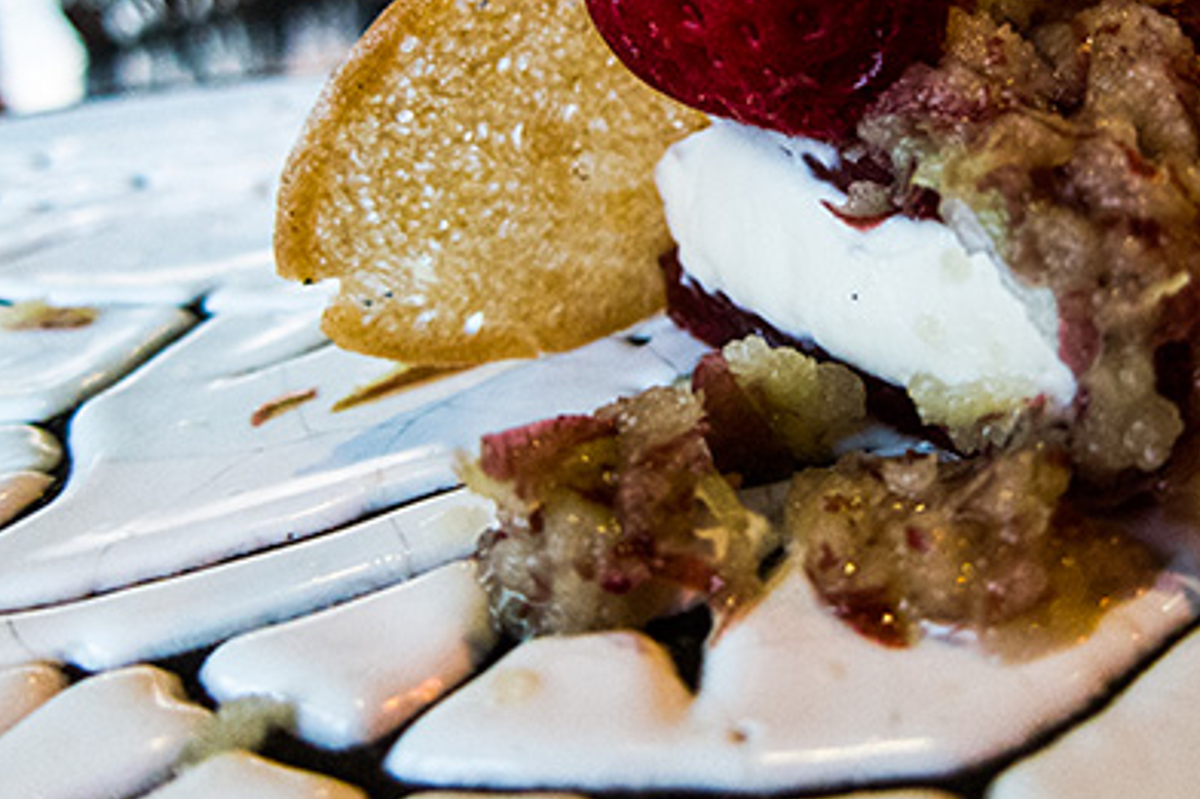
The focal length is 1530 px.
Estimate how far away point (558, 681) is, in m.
0.10
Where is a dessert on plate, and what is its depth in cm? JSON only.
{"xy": [873, 185], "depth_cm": 12.5}
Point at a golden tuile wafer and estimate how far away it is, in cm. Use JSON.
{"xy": [567, 139], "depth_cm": 15.2}
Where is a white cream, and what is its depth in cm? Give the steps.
Pixel: (852, 270)
Opposite edges: (656, 169), (1076, 387)
Apparent size = √((1076 - 656)² + (387 - 169)²) = 473 px
Real size ≈ 4.0 cm
Distance from the camera = focal length × real size / apparent size = 1530 × 4.0 / 473 = 12.9 cm
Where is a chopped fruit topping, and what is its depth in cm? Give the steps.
Pixel: (959, 549)
Opposite edges: (791, 528), (1152, 570)
Apparent size = √((1152 - 791)² + (570 - 528)²) = 363 px
Real size ≈ 2.6 cm
Distance from the camera = focal length × real size / apparent size = 1530 × 2.6 / 363 = 11.0 cm
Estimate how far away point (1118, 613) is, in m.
0.11
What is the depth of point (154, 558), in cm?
11.9
